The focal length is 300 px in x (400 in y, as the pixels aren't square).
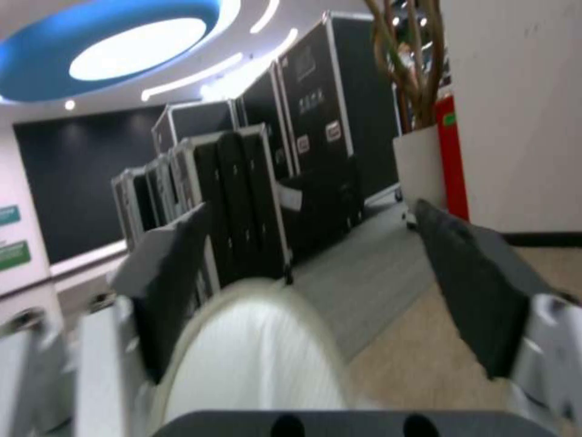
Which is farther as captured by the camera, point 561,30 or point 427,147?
point 427,147

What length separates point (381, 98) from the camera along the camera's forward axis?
9.136ft

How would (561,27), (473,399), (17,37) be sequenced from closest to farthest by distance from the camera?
(473,399)
(561,27)
(17,37)

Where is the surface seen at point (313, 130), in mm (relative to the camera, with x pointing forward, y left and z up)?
(2784, -192, 627)

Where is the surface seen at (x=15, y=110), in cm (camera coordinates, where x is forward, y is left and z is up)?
(562.1, 535.2, 155.9)

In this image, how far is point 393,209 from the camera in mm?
2807

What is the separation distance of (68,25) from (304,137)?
411.2 centimetres

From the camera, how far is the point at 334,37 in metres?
2.447

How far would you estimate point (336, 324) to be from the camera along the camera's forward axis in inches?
48.90

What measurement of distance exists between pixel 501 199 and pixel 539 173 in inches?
6.54

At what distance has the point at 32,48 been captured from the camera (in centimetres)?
453.4

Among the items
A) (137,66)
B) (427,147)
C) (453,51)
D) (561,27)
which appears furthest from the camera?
(137,66)

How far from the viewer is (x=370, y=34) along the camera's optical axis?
271.4 centimetres

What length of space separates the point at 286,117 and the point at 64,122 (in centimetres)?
565.2

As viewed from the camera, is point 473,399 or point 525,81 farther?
point 525,81

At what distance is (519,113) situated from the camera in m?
1.260

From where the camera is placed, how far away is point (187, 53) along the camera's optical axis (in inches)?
218.55

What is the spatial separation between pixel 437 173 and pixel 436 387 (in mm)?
1270

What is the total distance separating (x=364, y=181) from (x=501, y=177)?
1307 millimetres

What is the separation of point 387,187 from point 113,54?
16.351 ft

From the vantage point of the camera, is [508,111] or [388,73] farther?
[388,73]

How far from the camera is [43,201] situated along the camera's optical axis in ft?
19.353

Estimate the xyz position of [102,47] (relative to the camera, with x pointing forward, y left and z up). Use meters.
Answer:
(4.875, 3.185, 2.154)
